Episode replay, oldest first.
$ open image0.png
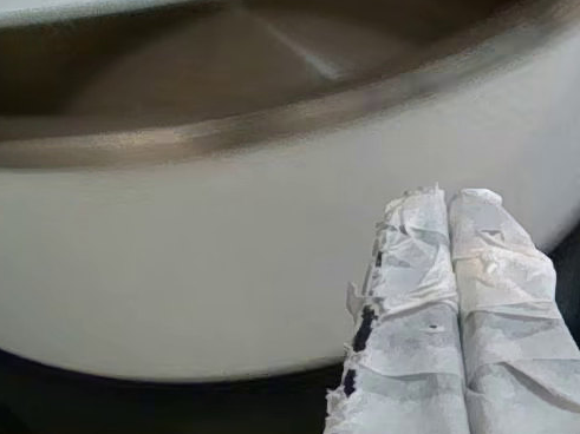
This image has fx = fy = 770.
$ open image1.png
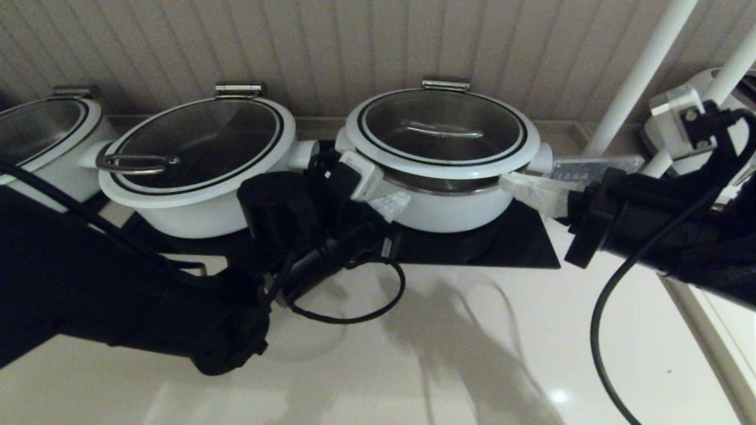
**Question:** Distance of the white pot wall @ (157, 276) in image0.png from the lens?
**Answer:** about 20.1 cm

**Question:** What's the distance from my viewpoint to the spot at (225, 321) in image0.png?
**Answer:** about 22.1 cm

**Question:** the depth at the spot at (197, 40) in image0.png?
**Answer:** about 37.3 cm

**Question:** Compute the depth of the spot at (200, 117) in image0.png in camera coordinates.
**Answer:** about 16.6 cm

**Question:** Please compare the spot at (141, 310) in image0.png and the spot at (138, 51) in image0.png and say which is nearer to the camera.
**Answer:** the spot at (141, 310) in image0.png

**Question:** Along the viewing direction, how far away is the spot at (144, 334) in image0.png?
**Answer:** about 22.5 cm

